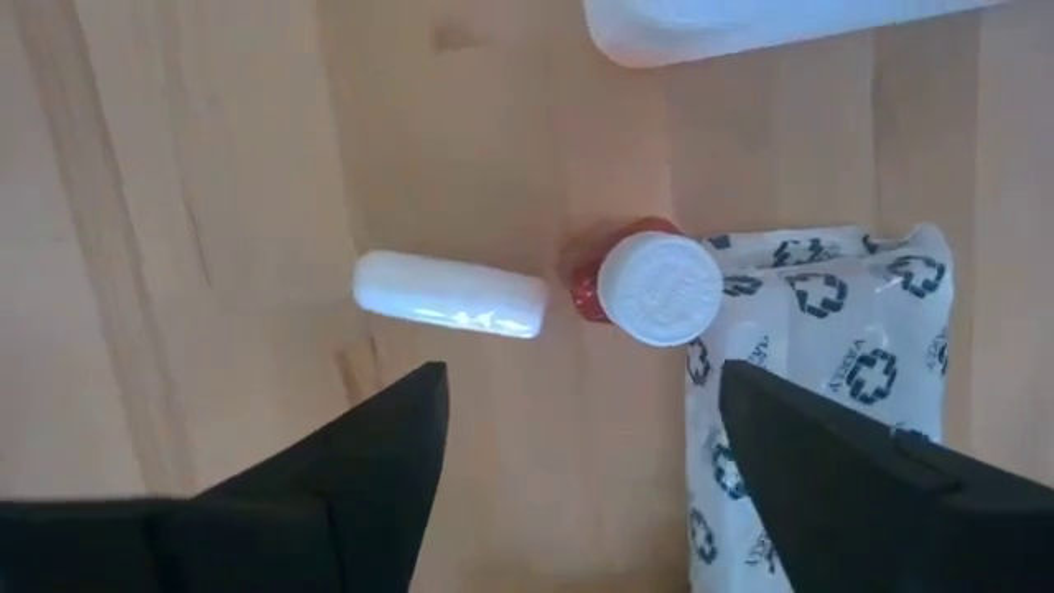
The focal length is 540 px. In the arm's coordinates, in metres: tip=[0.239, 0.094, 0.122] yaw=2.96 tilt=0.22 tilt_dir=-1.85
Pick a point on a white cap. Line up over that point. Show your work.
White cap: at (661, 282)
Going straight down, the gripper lands at: (545, 302)
Error right in the picture ~ 0.025 m
Error up in the picture ~ 0.018 m
Picture right, in the arm's axes = (cos(yaw), sin(yaw)) = (cos(2.96), sin(2.96)) = (-0.984, 0.181)
Picture up, in the arm's axes = (-sin(yaw), cos(yaw)) = (-0.181, -0.984)
Move = error right * picture right + error up * picture up = 0.025 * (-0.984, 0.181) + 0.018 * (-0.181, -0.984) = (-0.028, -0.013) m
New position = tip + move = (0.239, 0.094) + (-0.028, -0.013) = (0.211, 0.081) m
Distance to move = sqrt((-0.028)**2 + (-0.013)**2) = 0.031 m
Lined up before moving (within 0.02 m)? 0.031 >= 0.02, so no
